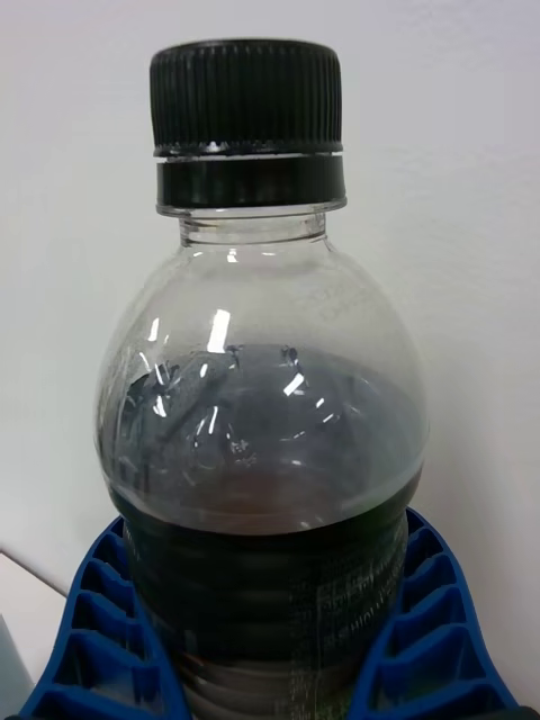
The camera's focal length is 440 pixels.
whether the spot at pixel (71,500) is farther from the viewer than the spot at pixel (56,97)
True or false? True.
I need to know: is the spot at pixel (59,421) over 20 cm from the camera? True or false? True.
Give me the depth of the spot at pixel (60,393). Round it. 34 cm.
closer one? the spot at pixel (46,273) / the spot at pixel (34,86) The spot at pixel (34,86).
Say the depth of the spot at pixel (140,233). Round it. 23 cm.
